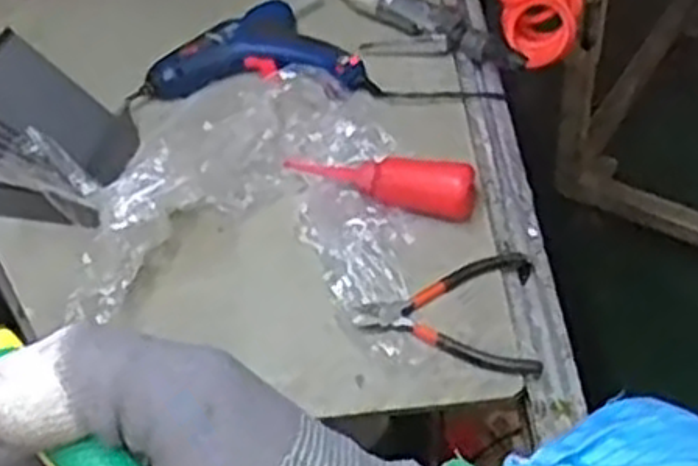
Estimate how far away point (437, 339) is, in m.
0.834
